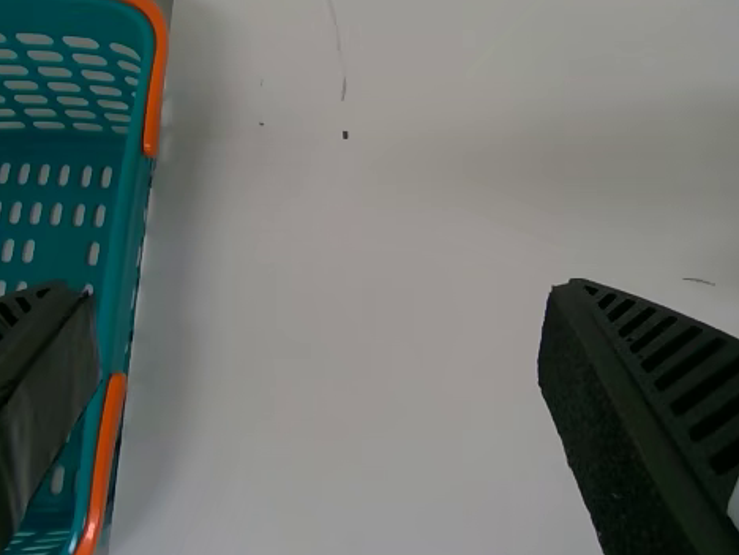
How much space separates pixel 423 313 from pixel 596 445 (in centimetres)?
30.3

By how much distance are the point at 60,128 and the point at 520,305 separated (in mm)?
423

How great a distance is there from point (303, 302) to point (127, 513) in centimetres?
15.7

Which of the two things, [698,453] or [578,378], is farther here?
[578,378]

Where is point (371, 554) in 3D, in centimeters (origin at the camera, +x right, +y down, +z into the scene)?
(0.1, 15.7, 35.7)

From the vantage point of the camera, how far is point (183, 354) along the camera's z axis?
0.38 meters

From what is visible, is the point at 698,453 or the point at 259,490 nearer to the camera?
the point at 698,453

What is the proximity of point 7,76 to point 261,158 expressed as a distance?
0.23m

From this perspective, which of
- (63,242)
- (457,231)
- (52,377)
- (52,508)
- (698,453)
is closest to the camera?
(698,453)

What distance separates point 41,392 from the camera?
91 millimetres

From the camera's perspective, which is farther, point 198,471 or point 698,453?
point 198,471

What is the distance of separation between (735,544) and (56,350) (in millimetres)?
93

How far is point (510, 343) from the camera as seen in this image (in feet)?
1.29

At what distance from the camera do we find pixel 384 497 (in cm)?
36.6

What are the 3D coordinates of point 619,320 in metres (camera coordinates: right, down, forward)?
(0.040, 0.007, 0.098)

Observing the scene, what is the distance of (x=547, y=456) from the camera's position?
37.7 cm

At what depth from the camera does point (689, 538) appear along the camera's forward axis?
0.219 feet

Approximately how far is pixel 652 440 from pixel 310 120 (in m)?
0.38

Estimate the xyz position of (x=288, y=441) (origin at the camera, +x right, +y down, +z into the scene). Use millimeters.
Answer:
(-48, 97, 370)

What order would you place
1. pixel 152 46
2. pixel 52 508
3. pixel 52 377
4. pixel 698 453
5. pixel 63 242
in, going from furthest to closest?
pixel 63 242 → pixel 52 508 → pixel 152 46 → pixel 52 377 → pixel 698 453

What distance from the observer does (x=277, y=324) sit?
0.39 m

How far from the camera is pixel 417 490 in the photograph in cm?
36.7

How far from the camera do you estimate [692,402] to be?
8.3 centimetres
